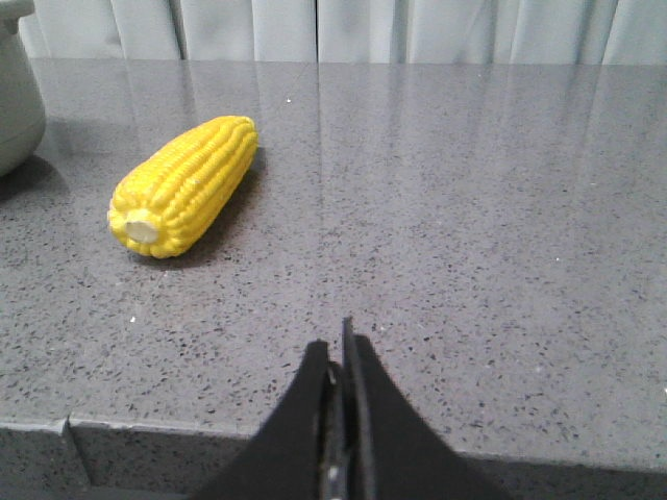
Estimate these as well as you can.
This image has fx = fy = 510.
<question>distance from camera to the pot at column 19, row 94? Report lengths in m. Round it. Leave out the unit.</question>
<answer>0.36</answer>
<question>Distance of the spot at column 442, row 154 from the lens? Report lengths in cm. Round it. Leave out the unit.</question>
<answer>42</answer>
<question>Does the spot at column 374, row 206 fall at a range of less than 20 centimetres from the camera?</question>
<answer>no</answer>
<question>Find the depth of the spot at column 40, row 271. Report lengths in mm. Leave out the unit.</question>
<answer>277</answer>
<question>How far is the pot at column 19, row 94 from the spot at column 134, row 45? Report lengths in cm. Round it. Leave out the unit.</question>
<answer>44</answer>
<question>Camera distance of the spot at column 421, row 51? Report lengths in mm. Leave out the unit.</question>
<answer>707</answer>
